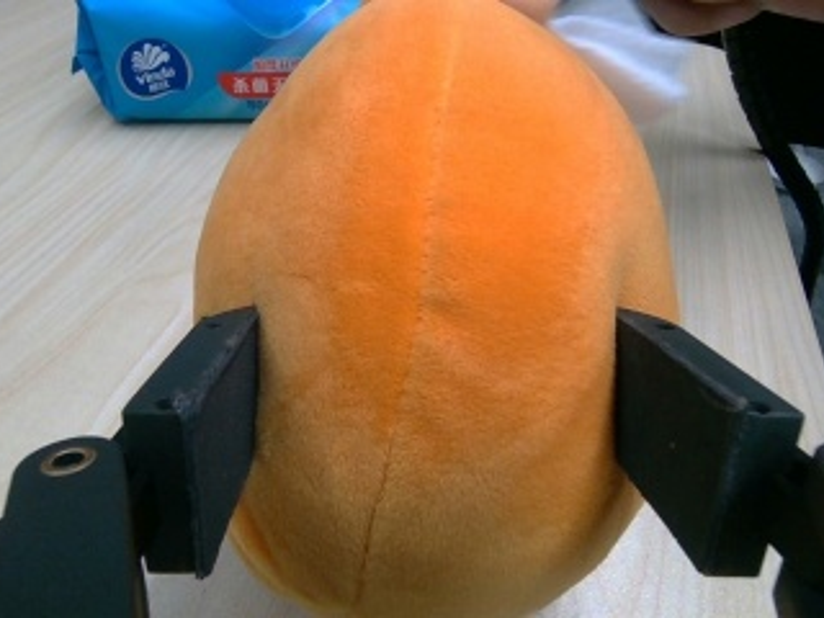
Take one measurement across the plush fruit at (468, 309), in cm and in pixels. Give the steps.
Physical size ≈ 9.1 cm
Endpoints: (194, 309), (675, 309)
Size in the image = 675 - 194 = 481 px
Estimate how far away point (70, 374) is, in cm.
18.9
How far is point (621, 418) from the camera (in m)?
0.090
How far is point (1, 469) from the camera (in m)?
0.165
